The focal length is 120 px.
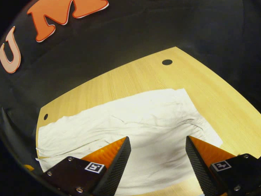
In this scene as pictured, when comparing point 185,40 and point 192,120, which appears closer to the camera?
point 192,120

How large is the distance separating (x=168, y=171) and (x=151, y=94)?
11.28 inches

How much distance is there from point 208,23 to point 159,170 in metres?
0.756

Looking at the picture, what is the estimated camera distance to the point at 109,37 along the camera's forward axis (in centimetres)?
42.3

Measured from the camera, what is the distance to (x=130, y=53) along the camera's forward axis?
543mm

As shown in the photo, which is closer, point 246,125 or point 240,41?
point 246,125

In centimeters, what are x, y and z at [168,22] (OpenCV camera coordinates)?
(16.2, -41.2, 40.3)

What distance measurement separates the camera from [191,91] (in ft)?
1.206

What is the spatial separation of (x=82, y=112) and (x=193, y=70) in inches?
20.94

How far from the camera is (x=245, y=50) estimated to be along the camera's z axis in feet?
1.225

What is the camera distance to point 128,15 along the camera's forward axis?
13.68 inches

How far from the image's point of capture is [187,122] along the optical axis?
0.892ft

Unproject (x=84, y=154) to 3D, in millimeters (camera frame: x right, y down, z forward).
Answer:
(-169, 218, 324)

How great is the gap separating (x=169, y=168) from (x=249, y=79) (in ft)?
2.882

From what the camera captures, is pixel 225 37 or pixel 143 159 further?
pixel 225 37

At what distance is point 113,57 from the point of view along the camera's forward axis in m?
0.527

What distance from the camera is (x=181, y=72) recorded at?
17.41 inches
